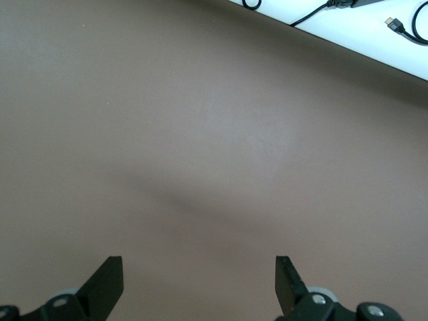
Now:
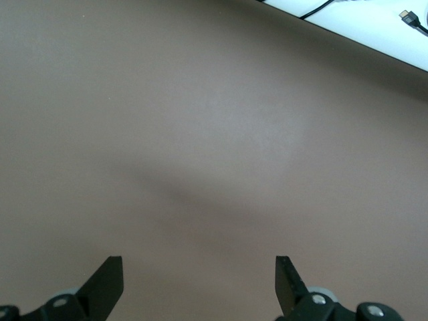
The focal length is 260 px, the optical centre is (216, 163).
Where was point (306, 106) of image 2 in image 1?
[298, 109]
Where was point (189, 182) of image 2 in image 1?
[185, 183]
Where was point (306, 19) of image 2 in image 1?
[296, 27]
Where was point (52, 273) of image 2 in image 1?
[51, 274]
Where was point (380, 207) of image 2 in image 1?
[372, 207]
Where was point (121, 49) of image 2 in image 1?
[119, 56]
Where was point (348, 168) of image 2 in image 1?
[340, 169]
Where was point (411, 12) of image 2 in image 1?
[396, 19]
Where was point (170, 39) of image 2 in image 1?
[166, 46]
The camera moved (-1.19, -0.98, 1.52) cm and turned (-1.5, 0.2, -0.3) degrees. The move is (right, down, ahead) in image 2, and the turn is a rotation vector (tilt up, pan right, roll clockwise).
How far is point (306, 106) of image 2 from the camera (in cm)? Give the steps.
Match in image 1: (298, 109)
Lens distortion: small
With the camera's turn undone = (298, 109) rotated by (1.5, -0.2, 0.3) degrees = (298, 102)
Disparity in x = 298 - 306 = -8 px, too small to triangulate
Estimated depth ≈ 51.6 cm
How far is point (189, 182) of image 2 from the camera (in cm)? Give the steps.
Match in image 1: (185, 183)
Lens distortion: small
With the camera's turn undone = (185, 183) rotated by (1.5, -0.2, 0.3) degrees = (184, 176)
Disparity in y = 176 - 182 = -6 px, too small to triangulate
Estimated depth ≈ 52.8 cm
